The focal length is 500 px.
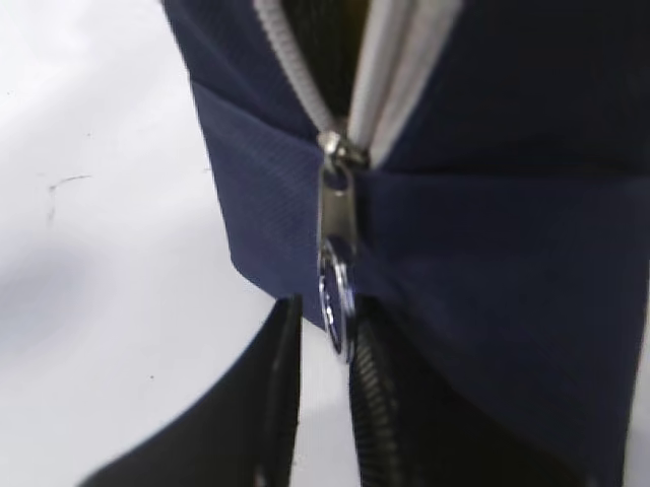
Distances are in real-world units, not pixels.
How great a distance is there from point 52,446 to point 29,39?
0.333m

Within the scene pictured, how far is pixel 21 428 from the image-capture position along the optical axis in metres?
0.185

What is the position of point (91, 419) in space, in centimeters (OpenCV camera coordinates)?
(-8.6, 7.1, 18.3)

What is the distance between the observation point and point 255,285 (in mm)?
201

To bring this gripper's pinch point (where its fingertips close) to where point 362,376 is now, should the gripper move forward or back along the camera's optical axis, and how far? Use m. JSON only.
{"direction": "back", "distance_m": 0.027}

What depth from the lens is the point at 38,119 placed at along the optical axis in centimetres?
30.6

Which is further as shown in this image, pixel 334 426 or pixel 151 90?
pixel 151 90

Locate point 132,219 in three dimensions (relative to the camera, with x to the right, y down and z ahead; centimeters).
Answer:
(-9.2, -0.3, 23.8)

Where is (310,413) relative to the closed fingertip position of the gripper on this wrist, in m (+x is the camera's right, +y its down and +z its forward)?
(-0.005, 0.039, 0.050)

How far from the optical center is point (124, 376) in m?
0.192

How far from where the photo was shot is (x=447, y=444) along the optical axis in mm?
64

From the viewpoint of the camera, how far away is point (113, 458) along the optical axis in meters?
0.172

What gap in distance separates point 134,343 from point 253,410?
5.68 inches

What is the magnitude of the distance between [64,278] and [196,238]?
0.061 metres

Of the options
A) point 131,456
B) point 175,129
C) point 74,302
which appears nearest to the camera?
point 131,456

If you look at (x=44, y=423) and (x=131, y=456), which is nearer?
(x=131, y=456)

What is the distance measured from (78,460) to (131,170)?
0.462 ft

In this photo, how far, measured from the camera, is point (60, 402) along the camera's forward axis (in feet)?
0.619

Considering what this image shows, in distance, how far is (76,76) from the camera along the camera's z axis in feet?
1.104

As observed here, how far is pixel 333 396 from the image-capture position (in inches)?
6.85

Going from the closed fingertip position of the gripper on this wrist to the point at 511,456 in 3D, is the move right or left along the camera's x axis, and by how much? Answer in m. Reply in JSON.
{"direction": "right", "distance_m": 0.024}

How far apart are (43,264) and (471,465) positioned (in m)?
0.226

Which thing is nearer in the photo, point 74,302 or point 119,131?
point 74,302

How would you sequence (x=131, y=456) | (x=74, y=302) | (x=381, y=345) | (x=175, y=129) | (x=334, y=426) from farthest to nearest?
(x=175, y=129) → (x=74, y=302) → (x=334, y=426) → (x=381, y=345) → (x=131, y=456)

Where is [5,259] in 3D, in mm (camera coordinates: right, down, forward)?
(-151, 16, 235)

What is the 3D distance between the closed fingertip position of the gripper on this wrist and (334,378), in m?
0.064
